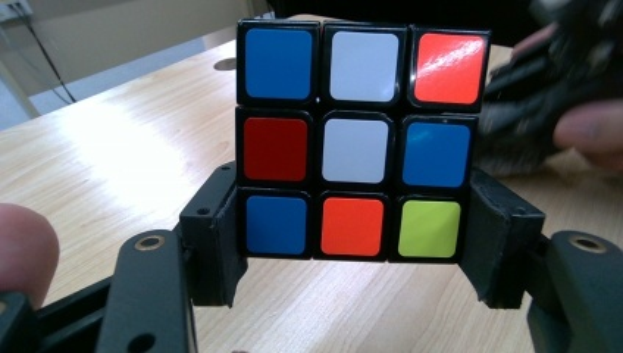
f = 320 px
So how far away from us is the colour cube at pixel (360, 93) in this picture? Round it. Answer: 0.08 meters.
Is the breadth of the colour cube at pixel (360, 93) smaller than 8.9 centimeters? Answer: Yes.
